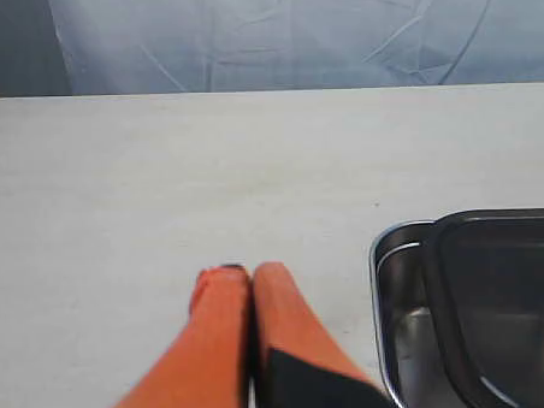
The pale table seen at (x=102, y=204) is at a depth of 50.3 cm.
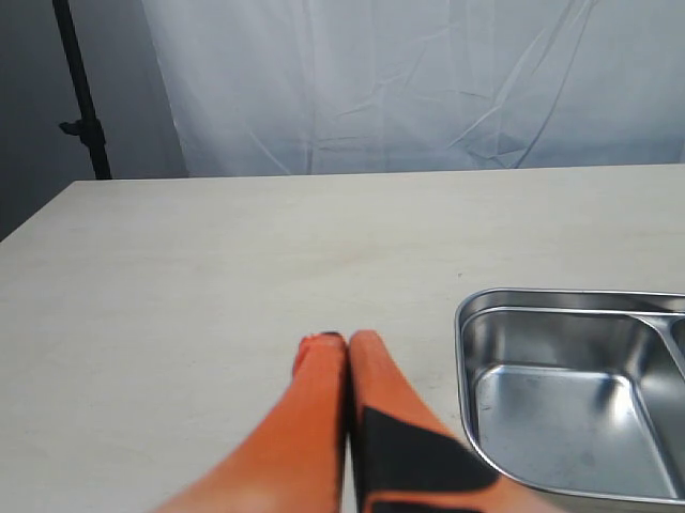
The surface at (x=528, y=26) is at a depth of 64.9 cm.
